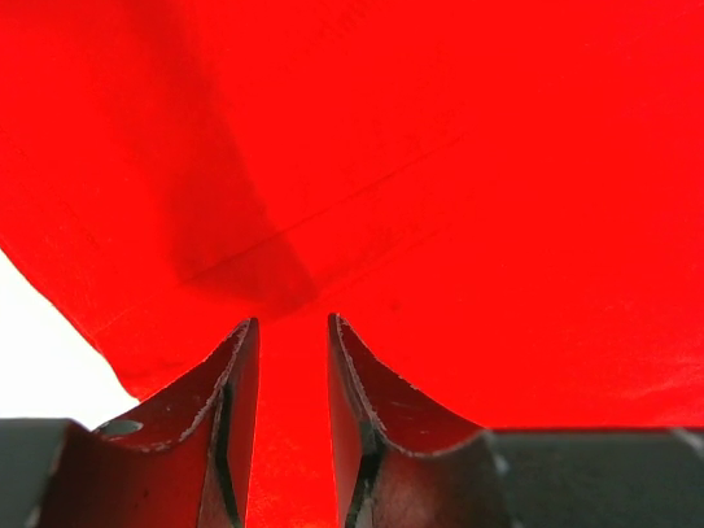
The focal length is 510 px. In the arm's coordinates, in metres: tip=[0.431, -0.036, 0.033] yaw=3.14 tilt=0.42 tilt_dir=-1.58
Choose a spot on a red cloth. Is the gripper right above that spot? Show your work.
Red cloth: pixel (442, 149)
Going straight down, the gripper lands at: (291, 296)
Gap right in the picture ≈ 0.044 m
Gap up in the picture ≈ 0.048 m
Picture right, in the arm's axes = (cos(yaw), sin(yaw)) = (cos(3.14), sin(3.14)) = (-1.000, 0.002)
Picture up, in the arm's axes = (-sin(yaw), cos(yaw)) = (-0.002, -1.000)
Move = gap right × picture right + gap up × picture up = 0.044 × (-1.000, 0.002) + 0.048 × (-0.002, -1.000) = (-0.044, -0.048) m
Target = tip + move = (0.431, -0.036) + (-0.044, -0.048) = (0.387, -0.084) m
Length of the move = √((-0.044)² + (-0.048)²) = 0.065 m
Lined up (within 0.02 m)? 0.065 ≥ 0.02, so no
